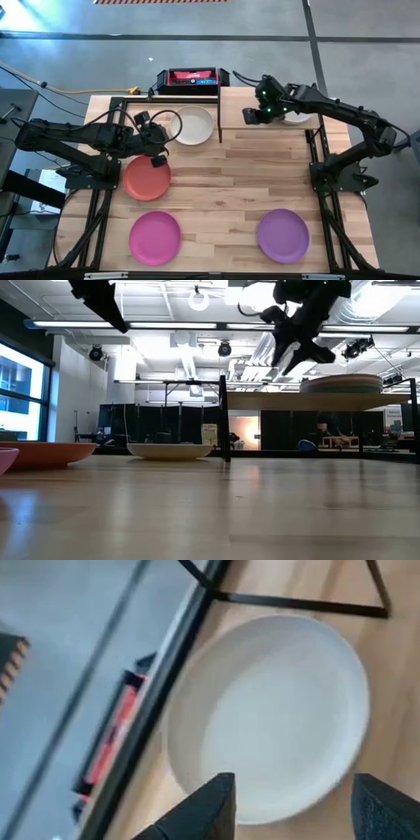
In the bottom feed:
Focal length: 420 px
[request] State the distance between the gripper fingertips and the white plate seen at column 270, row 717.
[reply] roughly 0.289 metres
